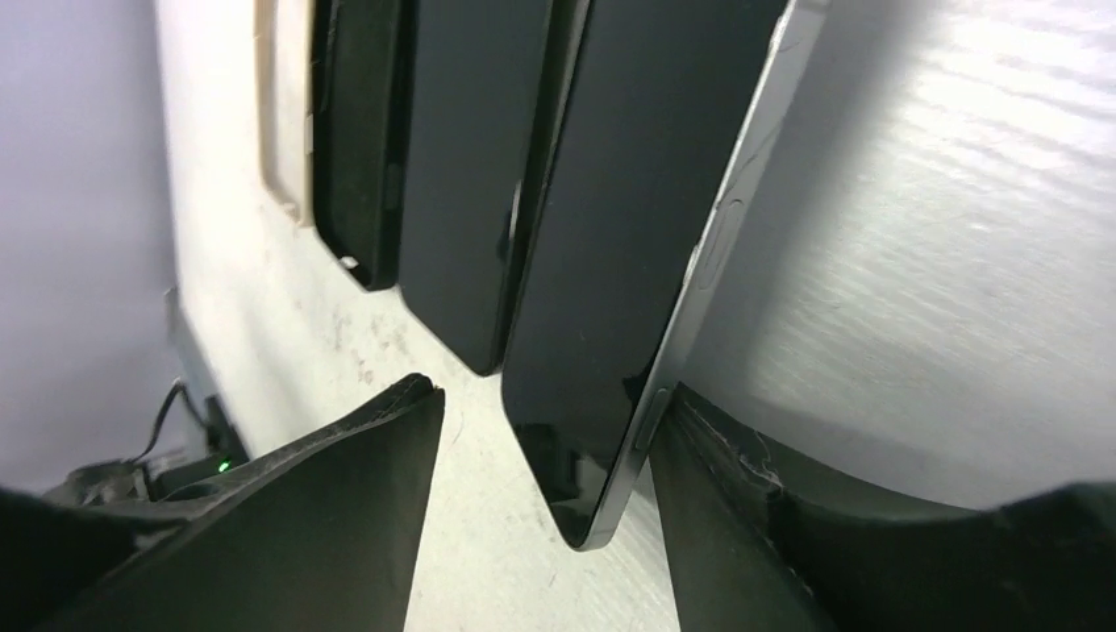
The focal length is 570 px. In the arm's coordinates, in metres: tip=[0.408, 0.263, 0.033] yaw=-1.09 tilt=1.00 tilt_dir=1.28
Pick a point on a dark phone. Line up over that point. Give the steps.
Dark phone: pixel (671, 58)
Where the gripper would land: (557, 380)
Offset right in the picture ≈ 0.032 m
Offset up in the picture ≈ 0.076 m
Picture right, in the arm's axes = (cos(yaw), sin(yaw)) = (cos(-1.09), sin(-1.09)) = (0.462, -0.887)
Picture up, in the arm's axes = (-sin(yaw), cos(yaw)) = (0.887, 0.462)
Move = offset right · picture right + offset up · picture up = 0.032 · (0.462, -0.887) + 0.076 · (0.887, 0.462) = (0.082, 0.007) m
Target = tip + move = (0.408, 0.263) + (0.082, 0.007) = (0.490, 0.270) m
Distance to move = √(0.082² + 0.007²) = 0.082 m
Lined up before the move (within 0.02 m)? 0.082 ≥ 0.02, so no
